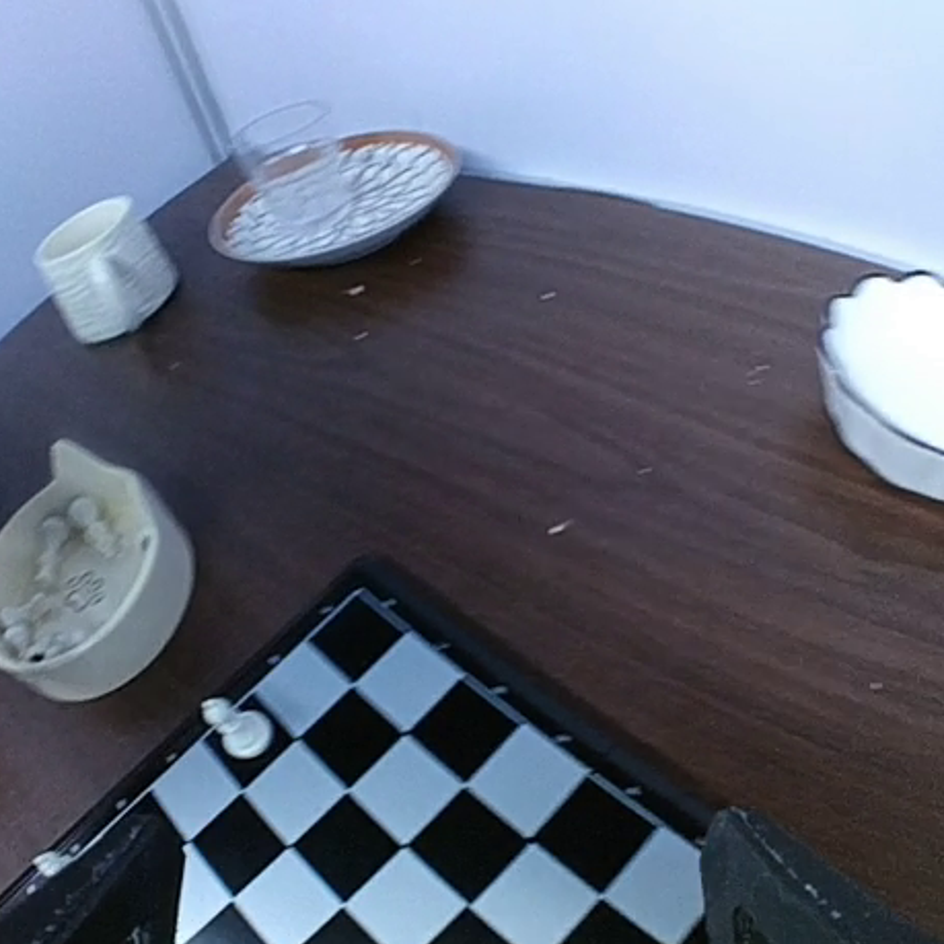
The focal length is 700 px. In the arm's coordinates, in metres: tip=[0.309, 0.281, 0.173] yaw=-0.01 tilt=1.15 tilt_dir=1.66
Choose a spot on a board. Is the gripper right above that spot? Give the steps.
Board: pixel (437, 827)
Going straight down, the gripper lands at: (541, 933)
Error right in the picture ≈ -0.035 m
Error up in the picture ≈ 0.042 m
Picture right, in the arm's axes = (cos(yaw), sin(yaw)) = (cos(-0.01), sin(-0.01)) = (1.000, -0.010)
Picture up, in the arm's axes = (-sin(yaw), cos(yaw)) = (0.010, 1.000)
Move = error right * picture right + error up * picture up = -0.035 * (1.000, -0.010) + 0.042 * (0.010, 1.000) = (-0.035, 0.042) m
Target = tip + move = (0.309, 0.281) + (-0.035, 0.042) = (0.274, 0.323) m
Distance to move = sqrt((-0.035)^2 + 0.042^2) = 0.055 m
Lined up (within 0.02 m)? 0.055 >= 0.02, so no
